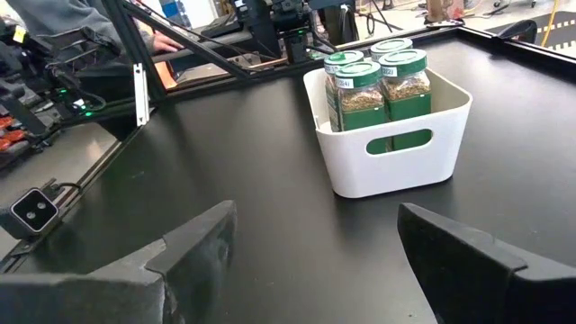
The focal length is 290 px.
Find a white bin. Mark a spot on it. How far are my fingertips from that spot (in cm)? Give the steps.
Where the fingertips would meet: pixel (318, 213), depth ≈ 10.9 cm
White bin: pixel (366, 175), depth ≈ 28.2 cm
Forward = object depth − fingertip depth = 28.2 − 10.9 = 17.3 cm
Right of the fingertips ≈ 6.3 cm
Down from the fingertips ≈ -0.7 cm
Straight-line distance = √(forward² + right² + down²) = √(17.3² + 6.3² + (-0.7)²) = 18.4 cm
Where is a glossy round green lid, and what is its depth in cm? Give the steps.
Pixel: (402, 63)
Opposite edges: (381, 68), (426, 57)
Size in pixels = √((426 − 381)² + (68 − 57)²) = 46 px
True size ≈ 4.1 cm
Depth = focal length × true size / size in pixels = 290 × 4.1 / 46 = 25.8 cm
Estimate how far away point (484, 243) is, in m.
0.071
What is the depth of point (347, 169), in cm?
27.8
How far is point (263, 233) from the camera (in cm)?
28.8
